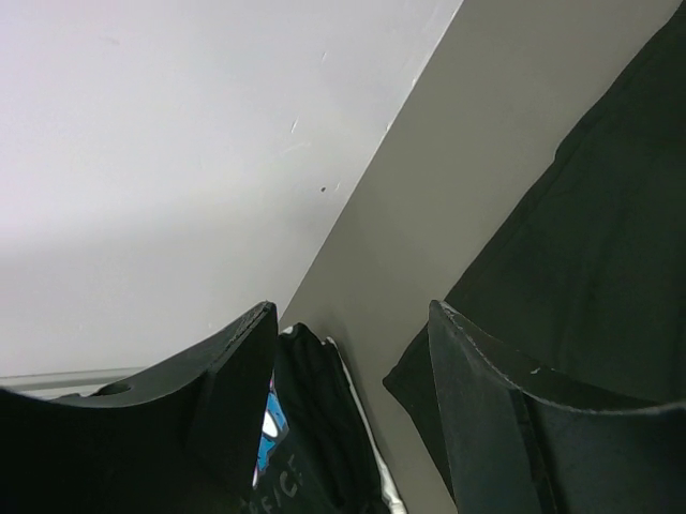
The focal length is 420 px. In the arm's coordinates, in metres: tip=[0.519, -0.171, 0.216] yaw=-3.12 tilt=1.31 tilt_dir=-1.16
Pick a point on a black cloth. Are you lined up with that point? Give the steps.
Black cloth: at (577, 283)
Where the gripper would land if lowered vertically: (603, 329)
Gap right in the picture ≈ -0.010 m
Gap up in the picture ≈ 0.030 m
Picture right, in the arm's axes = (cos(yaw), sin(yaw)) = (cos(-3.12), sin(-3.12)) = (-1.000, -0.022)
Picture up, in the arm's axes = (-sin(yaw), cos(yaw)) = (0.022, -1.000)
Move = gap right * picture right + gap up * picture up = -0.010 * (-1.000, -0.022) + 0.030 * (0.022, -1.000) = (0.011, -0.030) m
Target = tip + move = (0.519, -0.171) + (0.011, -0.030) = (0.530, -0.201) m
Length of the move = sqrt(0.011^2 + (-0.030)^2) = 0.032 m
Lined up (within 0.02 m)? 0.032 >= 0.02, so no
